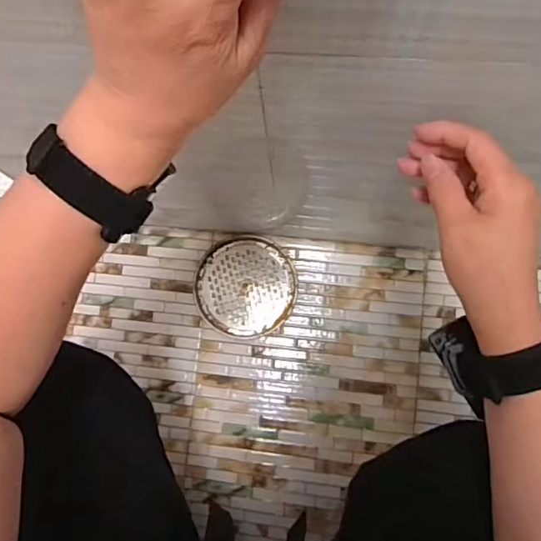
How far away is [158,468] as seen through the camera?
1.574ft

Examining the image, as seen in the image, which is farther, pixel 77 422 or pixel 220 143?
pixel 220 143

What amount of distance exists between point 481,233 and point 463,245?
1.2cm

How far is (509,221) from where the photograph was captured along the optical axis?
0.307 m

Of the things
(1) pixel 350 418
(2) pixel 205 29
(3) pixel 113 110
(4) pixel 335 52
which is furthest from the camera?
(1) pixel 350 418

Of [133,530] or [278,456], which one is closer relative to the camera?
[133,530]

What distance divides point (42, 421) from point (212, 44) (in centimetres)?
31.3

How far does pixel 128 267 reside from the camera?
76.9 centimetres

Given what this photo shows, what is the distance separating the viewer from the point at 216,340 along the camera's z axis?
74.3 centimetres

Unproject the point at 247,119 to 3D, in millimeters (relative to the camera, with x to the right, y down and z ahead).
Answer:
(-33, -209, 742)

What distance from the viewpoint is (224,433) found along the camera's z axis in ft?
2.381

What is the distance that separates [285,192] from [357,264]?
144 mm

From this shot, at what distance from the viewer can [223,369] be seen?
73.8 cm

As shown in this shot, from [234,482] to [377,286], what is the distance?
33.2 cm

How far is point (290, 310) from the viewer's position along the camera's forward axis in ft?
2.443

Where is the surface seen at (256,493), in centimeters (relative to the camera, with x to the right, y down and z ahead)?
(-2.0, 30.2, 70.9)

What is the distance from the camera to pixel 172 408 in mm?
734

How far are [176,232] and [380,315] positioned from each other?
1.030 feet

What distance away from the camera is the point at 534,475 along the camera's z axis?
313mm

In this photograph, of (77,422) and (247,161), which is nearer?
(77,422)

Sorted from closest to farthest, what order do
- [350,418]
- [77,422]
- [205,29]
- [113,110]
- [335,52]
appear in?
[205,29]
[113,110]
[335,52]
[77,422]
[350,418]

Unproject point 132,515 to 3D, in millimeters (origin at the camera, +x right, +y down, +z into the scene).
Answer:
(-115, 204, 430)
